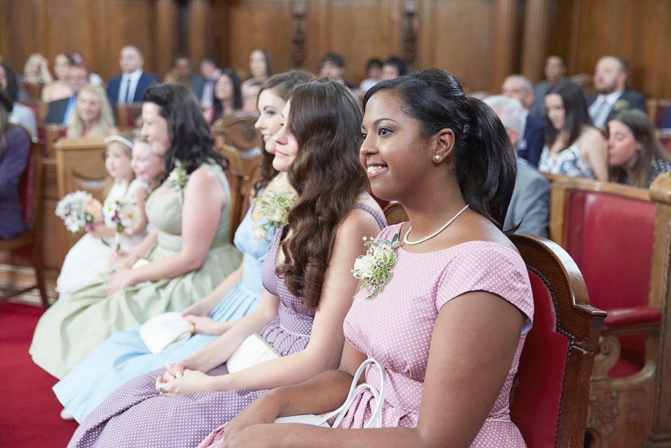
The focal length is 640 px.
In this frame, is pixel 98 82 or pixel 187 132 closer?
pixel 187 132

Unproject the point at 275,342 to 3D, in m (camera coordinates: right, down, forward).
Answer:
(-0.18, 0.35, 1.87)

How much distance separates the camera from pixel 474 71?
31.1ft

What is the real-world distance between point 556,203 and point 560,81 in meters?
2.11

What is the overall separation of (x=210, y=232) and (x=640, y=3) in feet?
23.9

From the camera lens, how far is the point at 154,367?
206 centimetres

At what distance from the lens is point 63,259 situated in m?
4.12

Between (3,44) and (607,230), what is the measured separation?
10.5 meters

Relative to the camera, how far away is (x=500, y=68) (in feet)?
29.4

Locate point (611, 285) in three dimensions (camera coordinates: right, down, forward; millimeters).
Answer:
(1079, 242, 2504)

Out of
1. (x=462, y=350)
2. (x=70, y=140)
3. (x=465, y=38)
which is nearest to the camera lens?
(x=462, y=350)

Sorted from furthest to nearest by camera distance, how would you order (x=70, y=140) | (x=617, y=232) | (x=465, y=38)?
(x=465, y=38) > (x=70, y=140) > (x=617, y=232)

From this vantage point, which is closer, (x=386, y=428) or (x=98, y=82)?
(x=386, y=428)

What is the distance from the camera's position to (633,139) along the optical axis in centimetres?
351

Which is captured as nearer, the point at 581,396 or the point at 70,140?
the point at 581,396

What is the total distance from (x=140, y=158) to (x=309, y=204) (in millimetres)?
1489

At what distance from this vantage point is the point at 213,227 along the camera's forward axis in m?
2.64

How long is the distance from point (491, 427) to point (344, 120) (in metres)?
0.91

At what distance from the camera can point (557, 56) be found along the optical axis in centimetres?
871

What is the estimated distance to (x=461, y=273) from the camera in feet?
3.88

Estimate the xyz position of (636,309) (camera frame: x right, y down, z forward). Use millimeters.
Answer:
(1014, 288, 2156)

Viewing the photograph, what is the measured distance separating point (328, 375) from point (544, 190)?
1.66 metres

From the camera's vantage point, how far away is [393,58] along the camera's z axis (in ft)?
27.5
